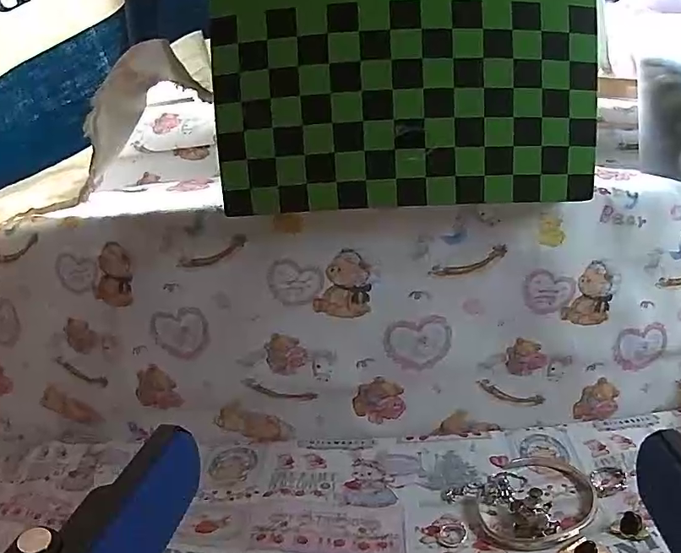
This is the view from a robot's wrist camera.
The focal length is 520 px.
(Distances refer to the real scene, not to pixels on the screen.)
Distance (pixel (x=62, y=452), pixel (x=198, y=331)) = 13.6 cm
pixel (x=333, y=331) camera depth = 26.9 cm
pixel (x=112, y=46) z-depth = 25.3 cm
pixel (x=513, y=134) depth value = 21.0 cm
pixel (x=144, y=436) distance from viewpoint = 30.1 cm
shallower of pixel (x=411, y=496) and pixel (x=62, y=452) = pixel (x=411, y=496)
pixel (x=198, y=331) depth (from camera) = 27.4 cm
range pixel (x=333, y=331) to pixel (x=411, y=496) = 9.3 cm
